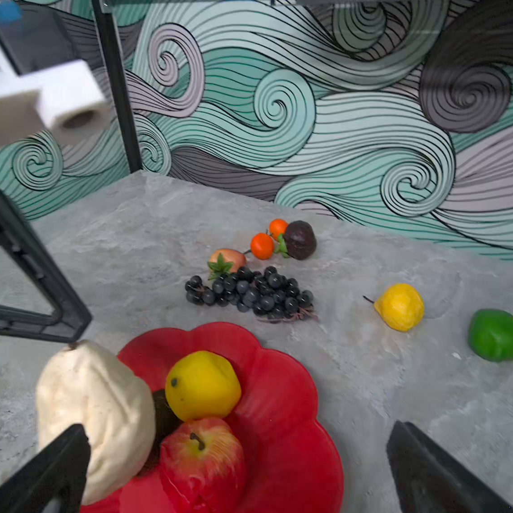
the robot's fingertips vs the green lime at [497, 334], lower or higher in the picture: Lower
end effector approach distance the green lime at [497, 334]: 21.6 centimeters
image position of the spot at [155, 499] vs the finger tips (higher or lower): Lower
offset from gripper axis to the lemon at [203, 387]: Left by 2.8 centimeters / down by 12.1 centimeters
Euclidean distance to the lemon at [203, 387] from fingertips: 18.0 centimeters
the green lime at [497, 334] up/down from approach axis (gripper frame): Down by 13.8 centimeters
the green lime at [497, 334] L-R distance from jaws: Right by 30.3 centimeters
